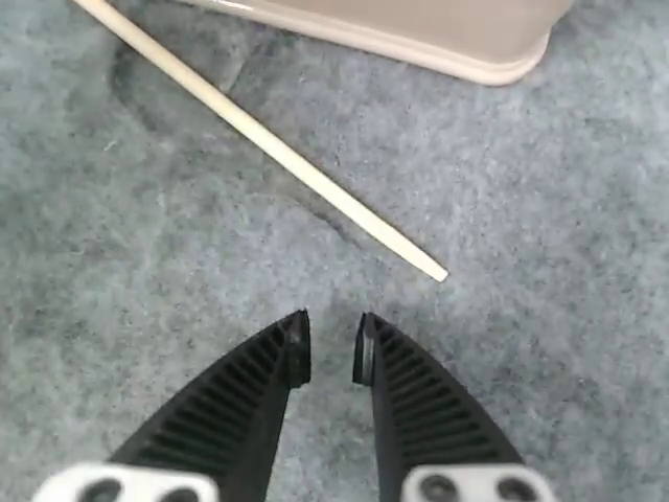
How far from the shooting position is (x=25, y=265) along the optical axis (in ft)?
0.456

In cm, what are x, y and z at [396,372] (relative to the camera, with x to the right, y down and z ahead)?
(1.5, 2.9, 10.8)

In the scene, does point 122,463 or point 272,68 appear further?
point 272,68

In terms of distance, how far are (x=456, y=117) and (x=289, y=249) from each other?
67 mm

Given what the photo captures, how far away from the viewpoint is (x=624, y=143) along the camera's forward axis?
14.9 cm

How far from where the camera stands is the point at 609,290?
0.470 ft

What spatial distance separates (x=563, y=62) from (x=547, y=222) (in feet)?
0.173

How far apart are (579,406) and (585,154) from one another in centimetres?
7.6

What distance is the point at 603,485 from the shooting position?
13.5 cm

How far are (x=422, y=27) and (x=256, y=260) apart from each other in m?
0.083

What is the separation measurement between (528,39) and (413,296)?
3.12 inches

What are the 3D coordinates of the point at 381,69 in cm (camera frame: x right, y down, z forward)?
(1.6, -5.6, 15.0)

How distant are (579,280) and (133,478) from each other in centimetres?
12.9

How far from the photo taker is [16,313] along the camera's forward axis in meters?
0.137

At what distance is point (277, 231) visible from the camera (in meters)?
0.142

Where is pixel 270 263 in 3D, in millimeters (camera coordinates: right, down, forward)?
(-18, 5, 141)

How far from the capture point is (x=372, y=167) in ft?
0.479

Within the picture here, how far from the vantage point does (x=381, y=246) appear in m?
0.143

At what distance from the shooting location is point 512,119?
0.490 feet

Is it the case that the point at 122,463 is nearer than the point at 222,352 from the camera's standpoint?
Yes
